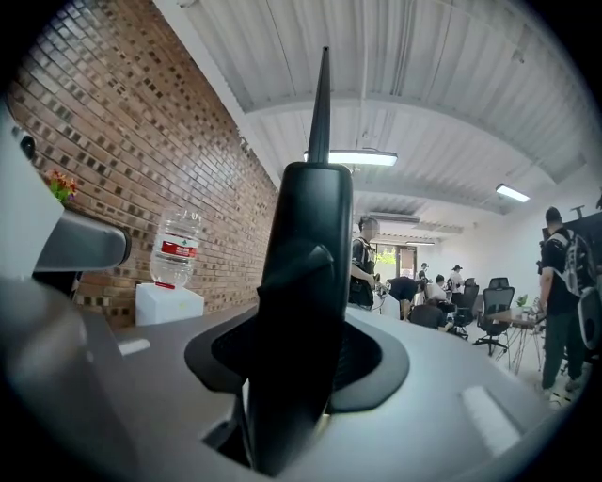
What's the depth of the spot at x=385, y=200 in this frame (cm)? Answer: Approx. 250.4 centimeters
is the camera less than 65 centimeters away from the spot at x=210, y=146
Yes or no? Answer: No
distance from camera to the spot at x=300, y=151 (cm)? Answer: Approx. 182.1 centimeters
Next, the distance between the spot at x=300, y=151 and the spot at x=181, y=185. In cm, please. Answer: Approx. 160.6 centimeters
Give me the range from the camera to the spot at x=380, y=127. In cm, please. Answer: Approx. 123.2 centimeters
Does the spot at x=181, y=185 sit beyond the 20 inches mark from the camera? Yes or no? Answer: Yes
